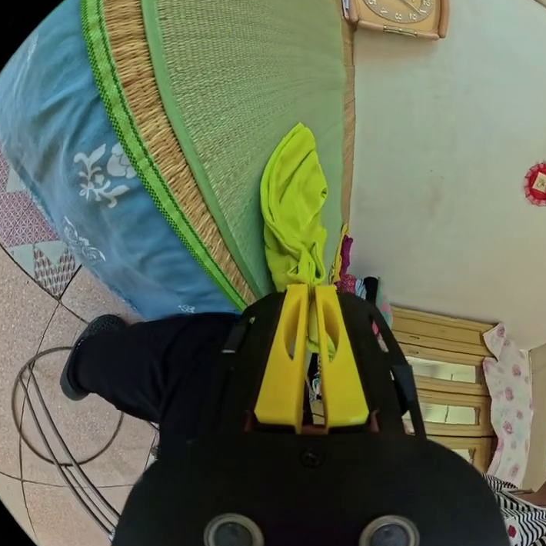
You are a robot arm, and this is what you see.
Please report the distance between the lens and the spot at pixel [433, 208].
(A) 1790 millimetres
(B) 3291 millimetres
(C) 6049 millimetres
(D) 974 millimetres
(D)
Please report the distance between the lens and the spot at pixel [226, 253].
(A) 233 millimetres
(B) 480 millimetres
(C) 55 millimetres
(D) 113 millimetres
(A)
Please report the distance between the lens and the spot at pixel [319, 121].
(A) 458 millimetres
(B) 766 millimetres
(A)
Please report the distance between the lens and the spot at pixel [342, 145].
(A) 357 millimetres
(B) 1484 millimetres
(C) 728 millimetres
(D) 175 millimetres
(C)
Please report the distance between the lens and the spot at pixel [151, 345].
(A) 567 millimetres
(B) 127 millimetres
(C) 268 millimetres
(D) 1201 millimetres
(C)
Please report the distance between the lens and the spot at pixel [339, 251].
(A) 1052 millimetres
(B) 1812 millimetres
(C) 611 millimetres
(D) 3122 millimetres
(A)
